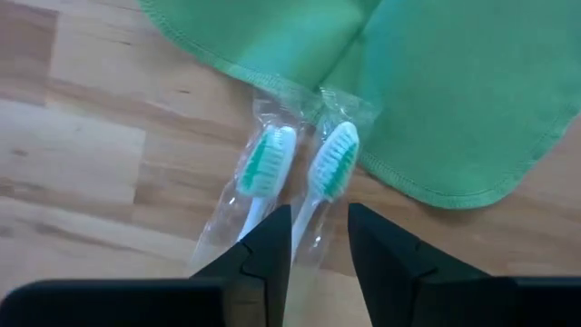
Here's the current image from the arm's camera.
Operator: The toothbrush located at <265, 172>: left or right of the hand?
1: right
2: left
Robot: 2
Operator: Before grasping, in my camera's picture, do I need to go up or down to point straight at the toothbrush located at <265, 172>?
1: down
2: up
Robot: 2
